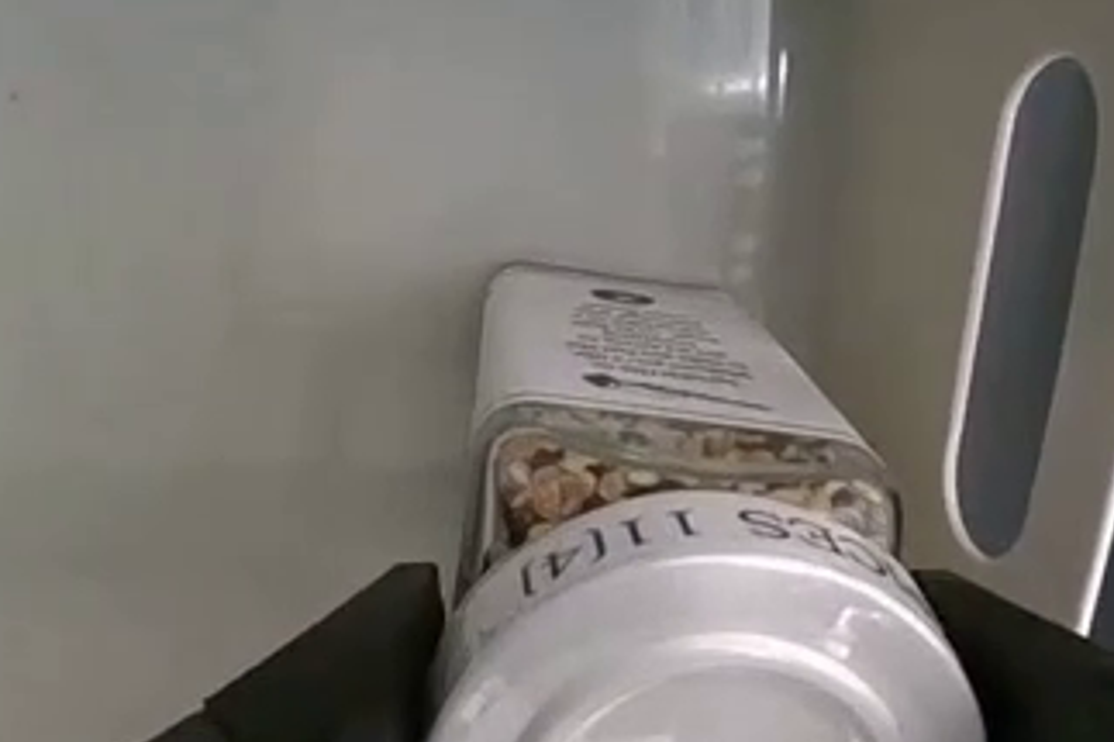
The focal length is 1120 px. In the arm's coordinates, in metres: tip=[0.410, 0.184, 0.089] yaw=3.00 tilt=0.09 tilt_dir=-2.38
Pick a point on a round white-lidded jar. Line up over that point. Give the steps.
Round white-lidded jar: pixel (694, 729)
Spot straight below the gripper: (667, 613)
Offset right in the image ≈ -0.003 m
Offset up in the image ≈ 0.006 m, ignoring height (the point only appears below the landing spot because of the viewpoint)
Image right, in the arm's axes = (cos(yaw), sin(yaw)) = (cos(3.00), sin(3.00)) = (-0.990, 0.141)
Image up, in the arm's axes = (-sin(yaw), cos(yaw)) = (-0.141, -0.990)
Move = offset right × image right + offset up × image up = -0.003 × (-0.990, 0.141) + 0.006 × (-0.141, -0.990) = (0.002, -0.006) m
Target = tip + move = (0.410, 0.184) + (0.002, -0.006) = (0.412, 0.178) m
Length of the move = √(0.002² + (-0.006)²) = 0.006 m
Lined up to begin with (within 0.02 m)? 0.006 < 0.02, so yes
